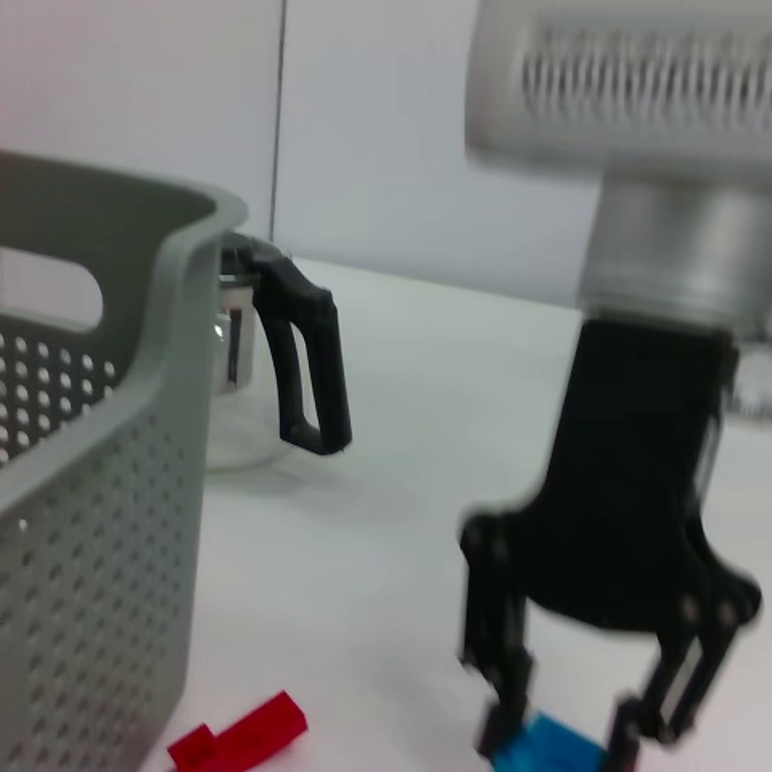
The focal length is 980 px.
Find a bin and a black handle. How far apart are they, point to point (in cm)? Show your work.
Bin: at (13, 481), depth ≈ 21.5 cm
Black handle: at (287, 378), depth ≈ 53.2 cm
Offset in the image plane ≈ 4.6 cm
Depth offset = 53.2 - 21.5 = 31.7 cm
Distance = sqrt(offset in the image plane^2 + depth offset^2) = sqrt(4.6^2 + 31.7^2) = 32.0 cm
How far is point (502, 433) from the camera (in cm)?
63.0
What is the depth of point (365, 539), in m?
0.499
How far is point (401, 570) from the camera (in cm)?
47.8
